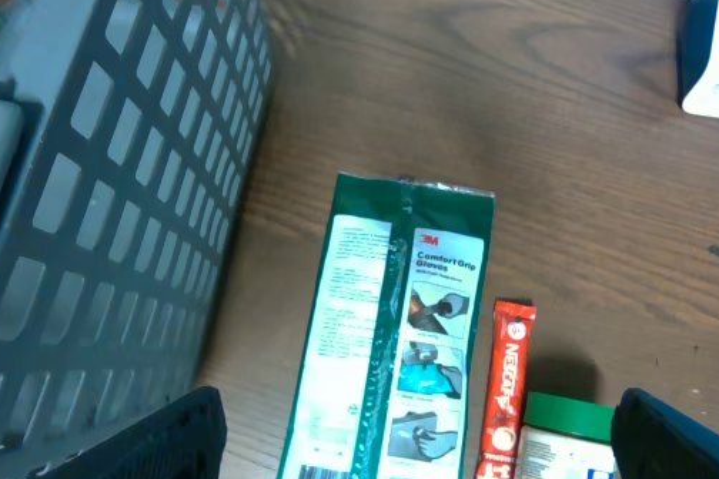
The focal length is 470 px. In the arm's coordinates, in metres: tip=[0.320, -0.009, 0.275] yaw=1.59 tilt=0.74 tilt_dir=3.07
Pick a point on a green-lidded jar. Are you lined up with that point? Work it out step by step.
Green-lidded jar: pixel (565, 461)
Where the gripper would land if lowered vertically: (385, 391)
Gap right in the image ≈ 0.117 m
Gap up in the image ≈ -0.042 m
Image right, in the arm's axes = (cos(yaw), sin(yaw)) = (cos(1.59), sin(1.59)) = (-0.019, 1.000)
Image up, in the arm's axes = (-sin(yaw), cos(yaw)) = (-1.000, -0.019)
Move = gap right · image right + gap up · image up = 0.117 · (-0.019, 1.000) + (-0.042) · (-1.000, -0.019) = (0.040, 0.118) m
Target = tip + move = (0.320, -0.009) + (0.040, 0.118) = (0.360, 0.109) m
Distance to move = √(0.040² + 0.118²) = 0.125 m
Lined up (within 0.02 m)? 0.125 ≥ 0.02, so no
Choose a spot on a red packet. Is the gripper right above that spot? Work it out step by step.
Red packet: pixel (515, 315)
Where the gripper would land if lowered vertically: (385, 391)
Gap right in the image ≈ 0.104 m
Gap up in the image ≈ 0.060 m
Image right, in the arm's axes = (cos(yaw), sin(yaw)) = (cos(1.59), sin(1.59)) = (-0.019, 1.000)
Image up, in the arm's axes = (-sin(yaw), cos(yaw)) = (-1.000, -0.019)
Move = gap right · image right + gap up · image up = 0.104 · (-0.019, 1.000) + 0.060 · (-1.000, -0.019) = (-0.062, 0.103) m
Target = tip + move = (0.320, -0.009) + (-0.062, 0.103) = (0.258, 0.094) m
Distance to move = √((-0.062)² + 0.103²) = 0.120 m
Lined up (within 0.02 m)? 0.120 ≥ 0.02, so no
